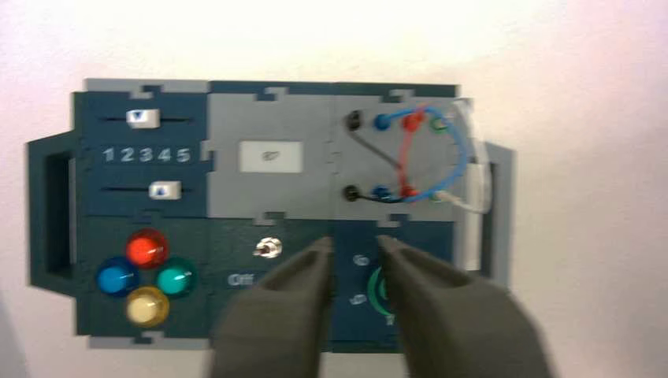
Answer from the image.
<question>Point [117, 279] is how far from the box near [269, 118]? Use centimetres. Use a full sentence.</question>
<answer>The real-world distance between the box near [269, 118] and point [117, 279] is approximately 16.2 cm.</answer>
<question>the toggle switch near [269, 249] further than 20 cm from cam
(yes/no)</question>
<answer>Yes.</answer>
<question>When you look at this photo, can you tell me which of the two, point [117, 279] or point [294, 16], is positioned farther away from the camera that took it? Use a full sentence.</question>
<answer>Measured from the camera, the farther of point [117, 279] and point [294, 16] is point [294, 16].</answer>
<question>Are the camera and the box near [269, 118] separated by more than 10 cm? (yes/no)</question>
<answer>Yes.</answer>
